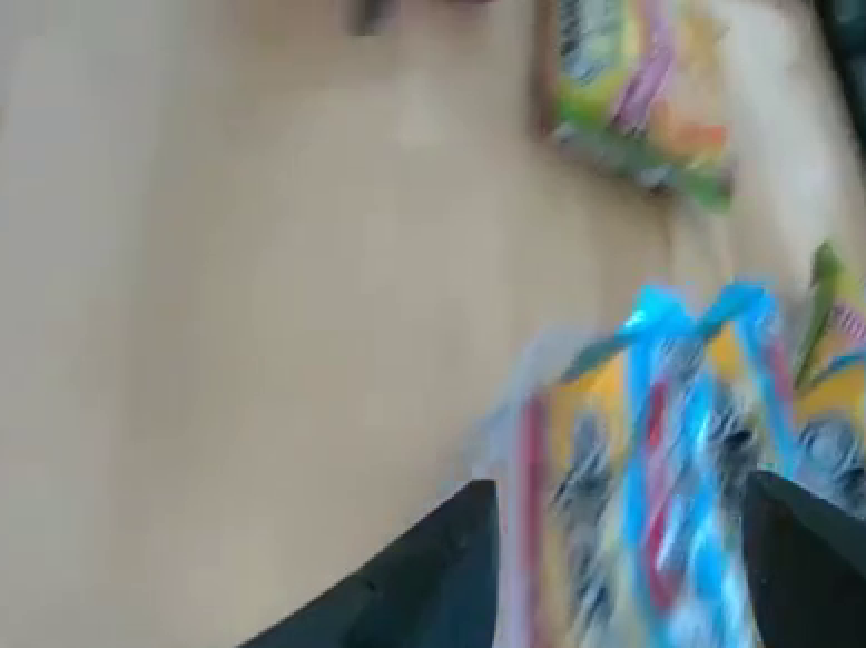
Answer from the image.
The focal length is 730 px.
Is the Fire Noodle packet at [628, 92] rightward of where the gripper currently is?
[A] Yes
[B] No
[A] Yes
From the hand camera, give the Fire Noodle packet at [628, 92]'s vertical offset from the gripper centerline.
[A] 7.1 centimetres up
[B] 7.1 centimetres down
[A] 7.1 centimetres up
So how far away from us is the Fire Noodle packet at [628, 92] in this picture?
[A] 34.8 centimetres
[B] 73.9 centimetres
[A] 34.8 centimetres
